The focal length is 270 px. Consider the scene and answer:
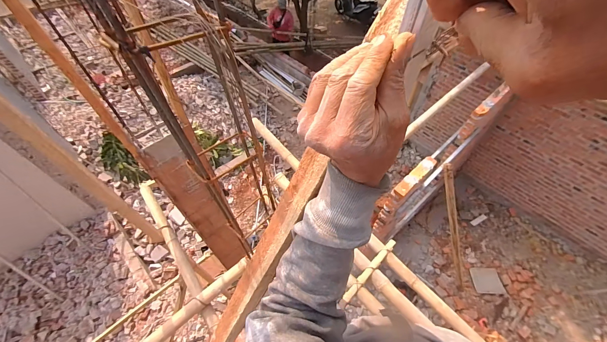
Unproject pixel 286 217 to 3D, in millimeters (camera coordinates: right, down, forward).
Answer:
(-25, 65, 378)

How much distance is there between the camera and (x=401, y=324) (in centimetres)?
44.4

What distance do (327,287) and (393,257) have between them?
1257 mm

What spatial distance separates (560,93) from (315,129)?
0.138 meters

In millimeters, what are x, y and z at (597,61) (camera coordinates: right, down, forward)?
(101, -37, 92)

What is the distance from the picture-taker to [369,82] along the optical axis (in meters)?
0.188

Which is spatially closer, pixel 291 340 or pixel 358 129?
pixel 358 129

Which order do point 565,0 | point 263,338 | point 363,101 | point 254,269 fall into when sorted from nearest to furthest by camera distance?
point 565,0 → point 363,101 → point 263,338 → point 254,269

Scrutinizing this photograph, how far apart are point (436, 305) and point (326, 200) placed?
1.364m

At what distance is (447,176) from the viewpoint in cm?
263.7

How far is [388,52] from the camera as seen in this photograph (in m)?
0.196

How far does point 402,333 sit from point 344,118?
1.325ft

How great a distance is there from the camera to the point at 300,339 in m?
0.296

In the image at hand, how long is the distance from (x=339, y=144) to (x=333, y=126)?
16mm

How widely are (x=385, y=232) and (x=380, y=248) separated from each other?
4.248 feet

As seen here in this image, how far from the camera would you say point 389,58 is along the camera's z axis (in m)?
0.197

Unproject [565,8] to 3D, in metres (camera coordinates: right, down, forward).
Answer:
(0.085, -0.053, 0.087)

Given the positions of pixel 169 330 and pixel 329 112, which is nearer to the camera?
pixel 329 112

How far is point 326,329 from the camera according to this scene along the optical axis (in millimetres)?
322

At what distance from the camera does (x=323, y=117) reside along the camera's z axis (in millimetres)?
207

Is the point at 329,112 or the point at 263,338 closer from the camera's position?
the point at 329,112

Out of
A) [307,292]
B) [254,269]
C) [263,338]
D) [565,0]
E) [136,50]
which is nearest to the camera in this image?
[565,0]

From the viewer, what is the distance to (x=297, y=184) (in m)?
0.349
